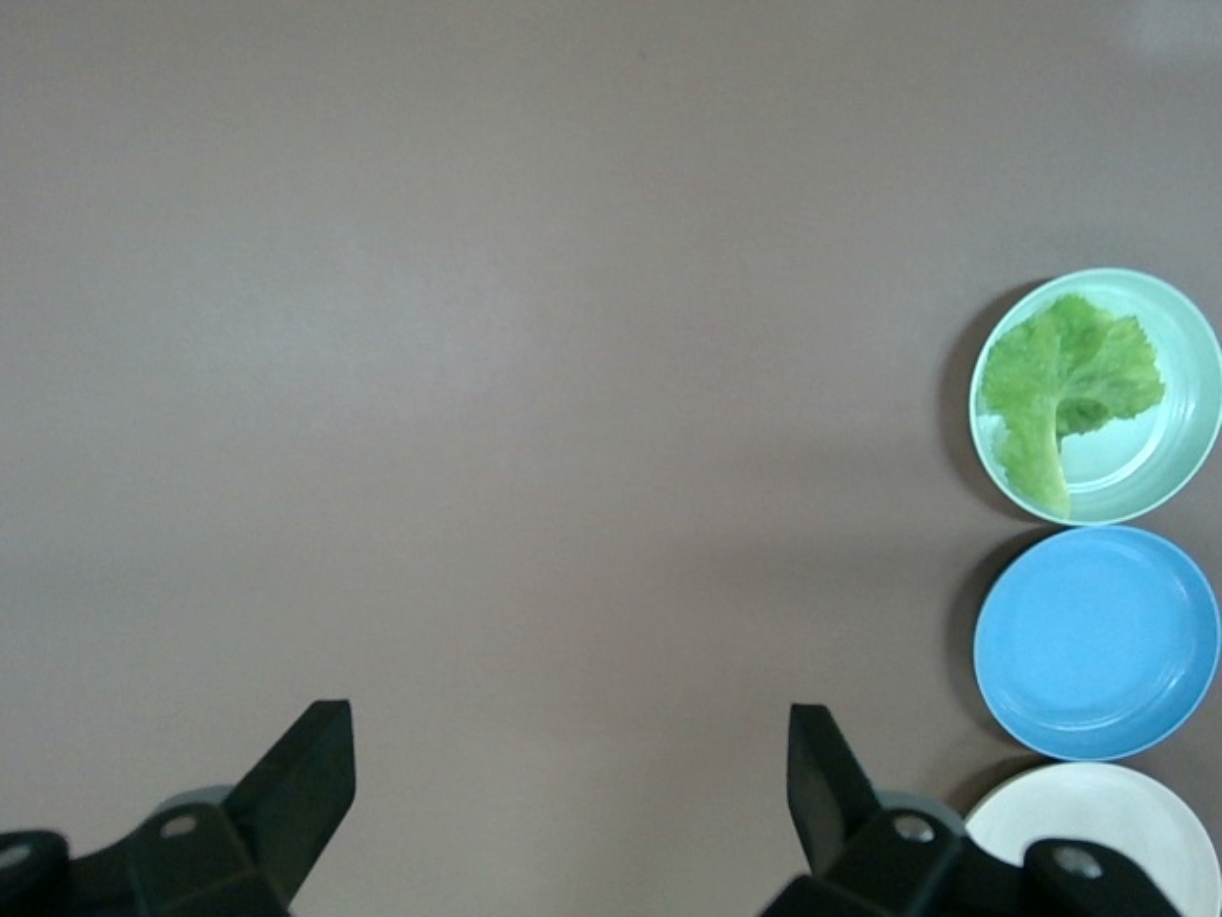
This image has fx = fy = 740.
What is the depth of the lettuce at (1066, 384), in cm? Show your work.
Physical size ≈ 14.4 cm
Edge pixels: (1001, 464), (1121, 318)
Size in pixels = √((1121 − 1001)² + (464 − 318)²) = 189 px
Distance from the camera = focal length × physical size ÷ size in pixels = 740 × 14.4 ÷ 189 = 56.4 cm
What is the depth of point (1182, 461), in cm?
58.1
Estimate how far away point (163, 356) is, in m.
0.594
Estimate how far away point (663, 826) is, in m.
0.639
